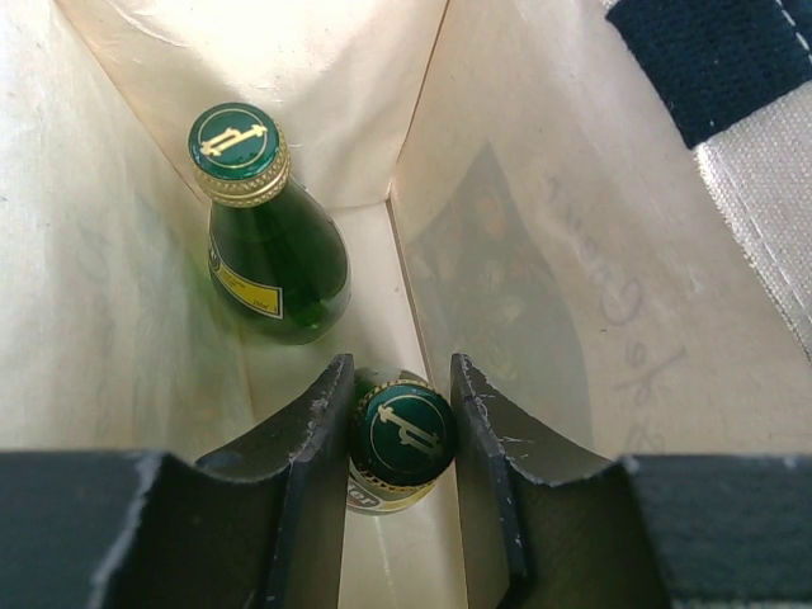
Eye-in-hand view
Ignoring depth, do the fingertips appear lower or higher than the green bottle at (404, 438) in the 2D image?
higher
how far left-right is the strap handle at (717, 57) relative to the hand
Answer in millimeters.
right 63
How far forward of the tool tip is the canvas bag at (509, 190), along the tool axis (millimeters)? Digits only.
71
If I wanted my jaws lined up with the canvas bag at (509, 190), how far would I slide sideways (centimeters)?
right 3.9
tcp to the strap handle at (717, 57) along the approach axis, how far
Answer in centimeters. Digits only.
1.9
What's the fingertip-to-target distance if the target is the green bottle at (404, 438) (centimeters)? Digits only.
3.5
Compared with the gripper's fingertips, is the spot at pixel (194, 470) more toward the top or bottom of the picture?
bottom
